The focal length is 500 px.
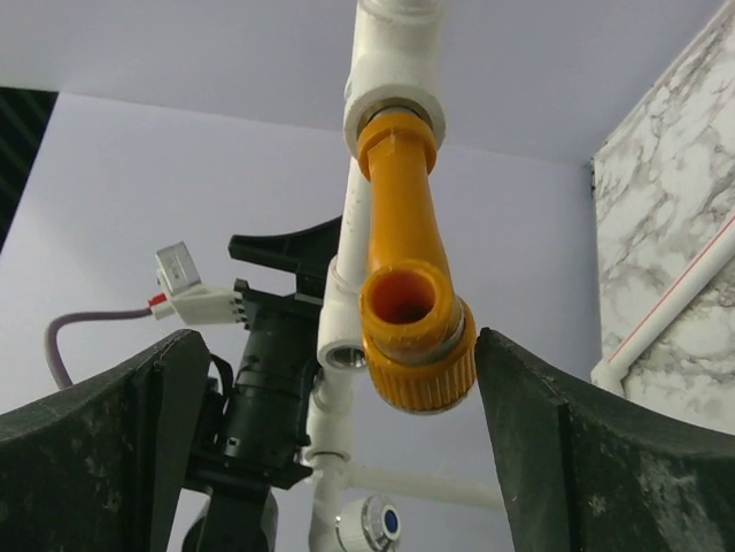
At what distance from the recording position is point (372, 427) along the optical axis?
0.72m

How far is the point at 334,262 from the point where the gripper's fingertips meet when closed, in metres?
0.15

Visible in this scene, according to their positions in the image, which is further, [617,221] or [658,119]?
[617,221]

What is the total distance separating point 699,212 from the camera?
0.56m

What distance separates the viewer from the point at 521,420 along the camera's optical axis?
0.358ft

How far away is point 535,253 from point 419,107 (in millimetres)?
714

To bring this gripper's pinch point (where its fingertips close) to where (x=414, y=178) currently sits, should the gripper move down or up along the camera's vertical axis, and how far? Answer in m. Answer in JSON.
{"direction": "up", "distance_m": 0.049}

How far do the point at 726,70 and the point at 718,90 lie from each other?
21 mm

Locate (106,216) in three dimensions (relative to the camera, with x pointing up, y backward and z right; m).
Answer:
(0.095, -0.789, -0.420)

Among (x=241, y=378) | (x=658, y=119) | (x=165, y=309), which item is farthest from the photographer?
(x=658, y=119)

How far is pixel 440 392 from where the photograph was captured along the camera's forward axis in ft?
0.47

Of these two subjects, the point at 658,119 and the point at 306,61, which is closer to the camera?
the point at 658,119

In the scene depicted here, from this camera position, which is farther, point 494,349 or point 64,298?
point 64,298

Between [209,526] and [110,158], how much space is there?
2.320 feet

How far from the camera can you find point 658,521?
0.06 metres

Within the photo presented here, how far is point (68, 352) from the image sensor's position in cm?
71.3

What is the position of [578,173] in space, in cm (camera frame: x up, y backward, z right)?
(18.5, -90.0, 37.8)

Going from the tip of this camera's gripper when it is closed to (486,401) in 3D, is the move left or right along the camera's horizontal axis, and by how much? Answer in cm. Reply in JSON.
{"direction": "right", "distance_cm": 4.1}

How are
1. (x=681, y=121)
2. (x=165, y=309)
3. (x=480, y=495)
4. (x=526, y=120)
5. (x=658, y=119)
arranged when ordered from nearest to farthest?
(x=165, y=309) → (x=480, y=495) → (x=681, y=121) → (x=658, y=119) → (x=526, y=120)

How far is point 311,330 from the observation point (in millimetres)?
366

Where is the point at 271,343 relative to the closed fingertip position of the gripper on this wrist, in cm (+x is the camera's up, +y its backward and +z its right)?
(-2.8, -20.5, -6.0)

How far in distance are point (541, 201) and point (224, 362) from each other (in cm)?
68.7

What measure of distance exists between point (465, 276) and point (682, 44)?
0.42 metres

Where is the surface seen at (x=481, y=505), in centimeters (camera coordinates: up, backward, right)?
(-23.5, -50.9, 11.7)

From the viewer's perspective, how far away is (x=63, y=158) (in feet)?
2.68

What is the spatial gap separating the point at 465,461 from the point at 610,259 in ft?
1.19

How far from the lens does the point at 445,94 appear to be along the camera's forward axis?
78.1 cm
